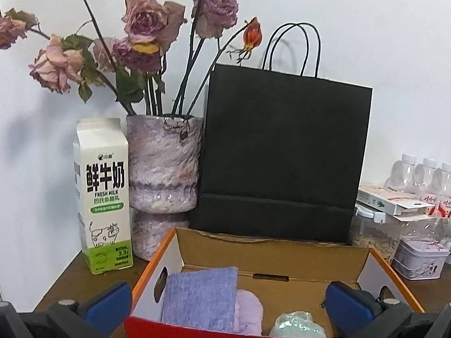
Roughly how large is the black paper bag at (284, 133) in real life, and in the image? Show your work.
Real span: about 25.2 cm
Edge pixels: (270, 237), (292, 75)
Apparent span = sqrt((292 - 270)^2 + (237 - 75)^2) = 163 px
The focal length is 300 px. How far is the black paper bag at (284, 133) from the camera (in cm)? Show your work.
Depth = focal length * real span / apparent span = 300 * 25.2 / 163 = 46.4 cm
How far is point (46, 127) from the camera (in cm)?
51.6
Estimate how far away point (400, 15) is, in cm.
45.5
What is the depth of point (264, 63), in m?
0.470
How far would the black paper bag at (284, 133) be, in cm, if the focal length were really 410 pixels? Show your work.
Depth = focal length * real span / apparent span = 410 * 25.2 / 163 = 63.4 cm
